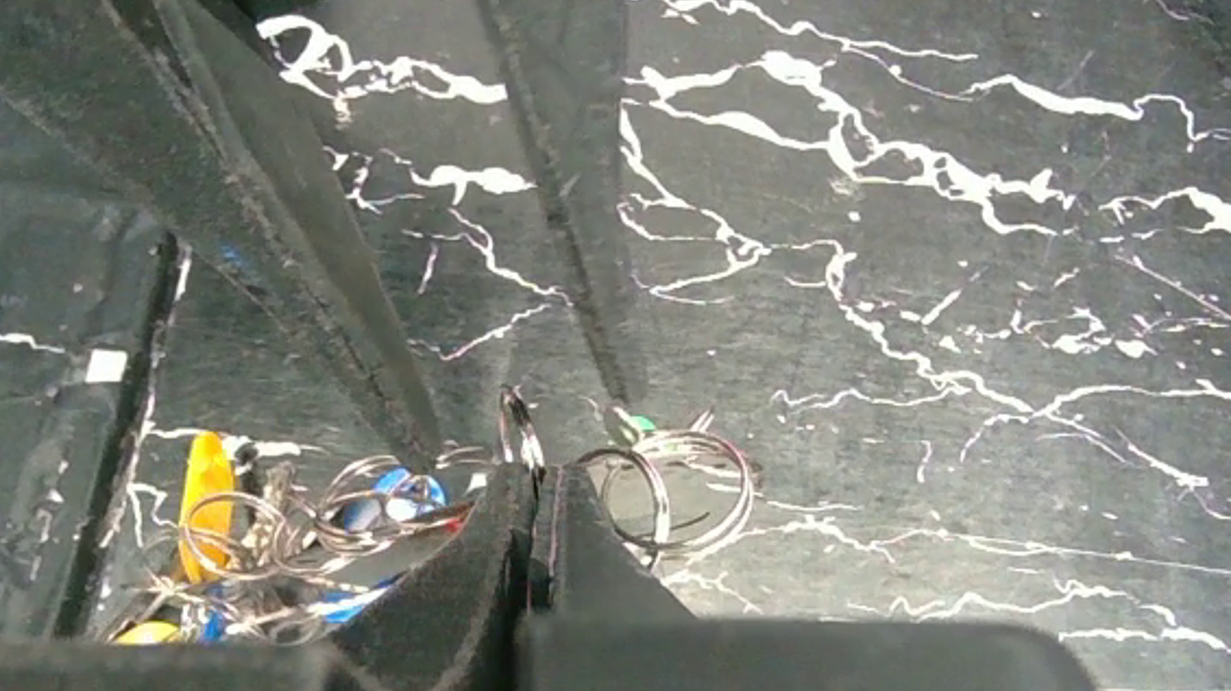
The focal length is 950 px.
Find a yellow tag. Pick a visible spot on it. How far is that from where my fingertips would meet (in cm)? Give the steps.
Where the fingertips would meet: at (539, 483), depth ~ 14.9 cm
Yellow tag: at (205, 471), depth ~ 26.5 cm
Forward = object depth - fingertip depth = 26.5 - 14.9 = 11.6 cm
Right of the fingertips ~ -10.0 cm
Down from the fingertips ~ 1.1 cm
Distance = sqrt(forward**2 + right**2 + down**2) = sqrt(11.6**2 + (-10.0)**2 + 1.1**2) = 15.4 cm
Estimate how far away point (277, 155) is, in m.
0.12
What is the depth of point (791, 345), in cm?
29.8
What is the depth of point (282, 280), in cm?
11.7
